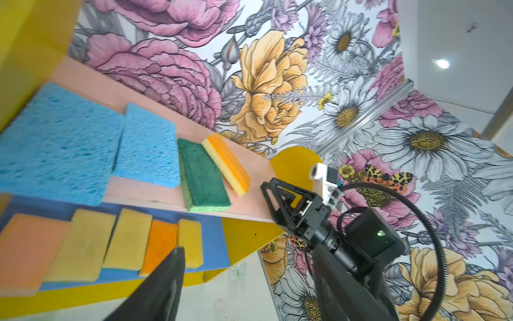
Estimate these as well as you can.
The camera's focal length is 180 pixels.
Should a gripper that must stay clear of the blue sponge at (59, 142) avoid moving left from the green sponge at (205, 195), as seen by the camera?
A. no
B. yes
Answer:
B.
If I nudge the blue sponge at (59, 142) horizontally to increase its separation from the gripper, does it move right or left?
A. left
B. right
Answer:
A.
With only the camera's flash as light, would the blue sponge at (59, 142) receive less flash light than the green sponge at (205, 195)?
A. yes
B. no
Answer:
B.
